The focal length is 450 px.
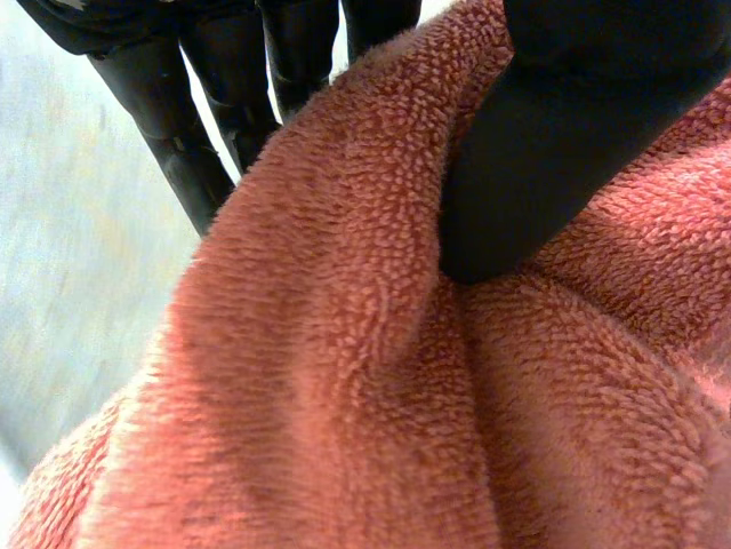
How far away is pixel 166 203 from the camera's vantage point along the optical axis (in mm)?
555

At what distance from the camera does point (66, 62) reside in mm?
573

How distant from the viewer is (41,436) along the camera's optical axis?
0.492 metres

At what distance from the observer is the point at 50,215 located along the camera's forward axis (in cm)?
53.6

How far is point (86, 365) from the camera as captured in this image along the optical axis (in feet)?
1.675

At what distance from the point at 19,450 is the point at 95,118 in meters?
0.400

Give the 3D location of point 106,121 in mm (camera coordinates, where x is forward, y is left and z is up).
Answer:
(565, 330, 199)

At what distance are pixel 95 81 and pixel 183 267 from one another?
27.4 centimetres

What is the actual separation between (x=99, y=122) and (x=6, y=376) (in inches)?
12.65

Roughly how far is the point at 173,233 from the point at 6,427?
0.277 m

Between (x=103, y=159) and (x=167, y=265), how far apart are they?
16.0cm

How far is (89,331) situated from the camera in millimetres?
518

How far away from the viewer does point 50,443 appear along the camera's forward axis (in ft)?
1.610

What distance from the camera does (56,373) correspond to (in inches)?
19.90

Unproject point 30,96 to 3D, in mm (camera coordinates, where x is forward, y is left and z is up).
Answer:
(559, 423, 228)

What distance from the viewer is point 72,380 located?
50.6 centimetres

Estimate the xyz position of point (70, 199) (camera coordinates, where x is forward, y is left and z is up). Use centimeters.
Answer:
(54.2, 36.1, 9.6)

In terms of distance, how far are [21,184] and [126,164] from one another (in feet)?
0.402
